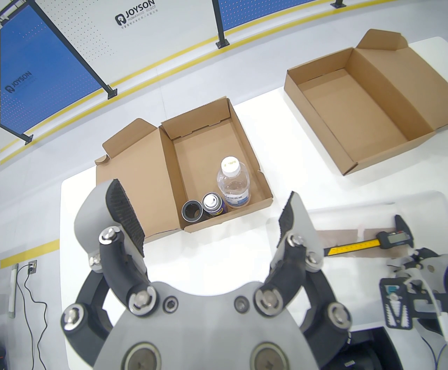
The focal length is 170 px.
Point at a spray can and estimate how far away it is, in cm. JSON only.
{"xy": [214, 204], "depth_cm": 33.9}
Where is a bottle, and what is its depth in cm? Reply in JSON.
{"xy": [233, 183], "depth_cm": 29.6}
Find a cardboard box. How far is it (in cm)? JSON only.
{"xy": [372, 100], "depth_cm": 43.8}
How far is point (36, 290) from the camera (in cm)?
135.3
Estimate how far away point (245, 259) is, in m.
0.389
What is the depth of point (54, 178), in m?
1.807
